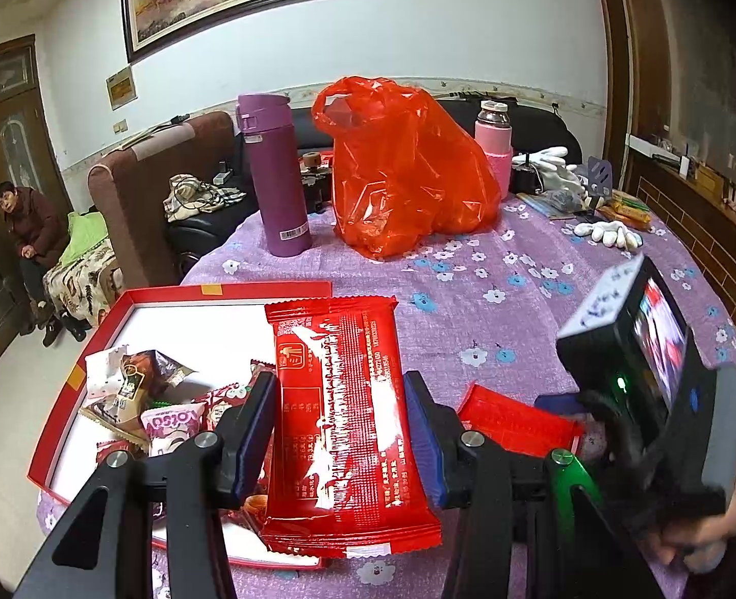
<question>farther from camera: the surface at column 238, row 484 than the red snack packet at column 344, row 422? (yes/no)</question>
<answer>no</answer>
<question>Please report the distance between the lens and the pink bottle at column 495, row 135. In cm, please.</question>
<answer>45.8 cm</answer>
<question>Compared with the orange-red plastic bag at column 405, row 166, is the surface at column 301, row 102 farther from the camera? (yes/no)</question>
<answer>yes</answer>
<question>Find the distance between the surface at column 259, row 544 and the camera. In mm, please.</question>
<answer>146 mm</answer>
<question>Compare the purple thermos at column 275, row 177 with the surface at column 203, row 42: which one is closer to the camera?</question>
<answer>the purple thermos at column 275, row 177</answer>
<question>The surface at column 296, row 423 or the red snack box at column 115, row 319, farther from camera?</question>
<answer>the red snack box at column 115, row 319</answer>
